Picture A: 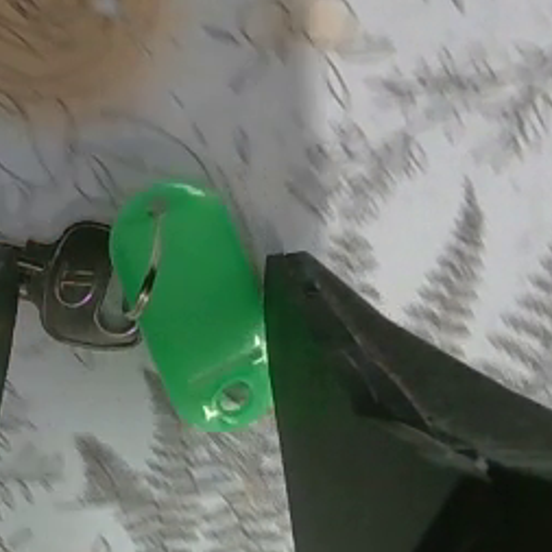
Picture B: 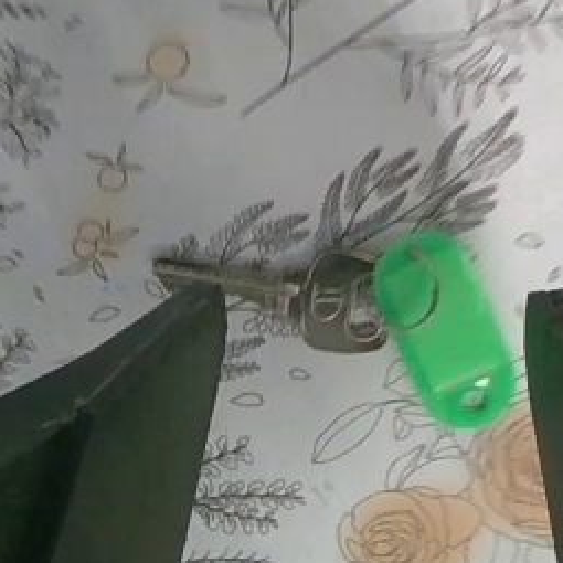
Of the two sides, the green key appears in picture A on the left.
